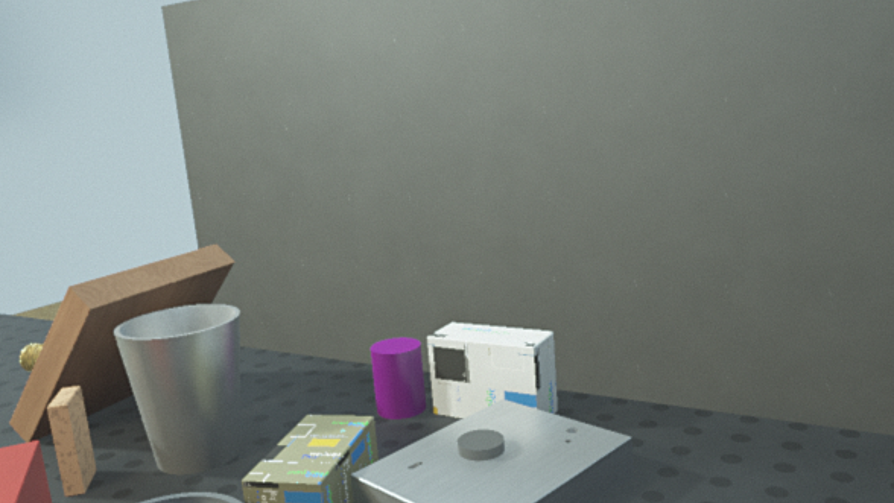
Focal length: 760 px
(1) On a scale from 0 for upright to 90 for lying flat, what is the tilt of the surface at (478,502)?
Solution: 90°
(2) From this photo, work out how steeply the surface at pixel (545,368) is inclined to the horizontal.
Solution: 90°
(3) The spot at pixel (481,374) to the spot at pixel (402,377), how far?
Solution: 6.2 cm
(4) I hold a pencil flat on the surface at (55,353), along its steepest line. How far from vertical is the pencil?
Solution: 0°
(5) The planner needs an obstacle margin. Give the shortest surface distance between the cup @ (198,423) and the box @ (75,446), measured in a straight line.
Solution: 3.3 cm
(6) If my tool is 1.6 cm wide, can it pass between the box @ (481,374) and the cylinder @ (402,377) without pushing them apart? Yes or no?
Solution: no
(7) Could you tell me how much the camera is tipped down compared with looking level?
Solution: 11°
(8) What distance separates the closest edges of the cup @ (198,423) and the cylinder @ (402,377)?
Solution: 9.5 cm
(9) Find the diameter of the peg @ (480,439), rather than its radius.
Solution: 2.8 cm
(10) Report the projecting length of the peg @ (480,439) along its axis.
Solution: 0.7 cm
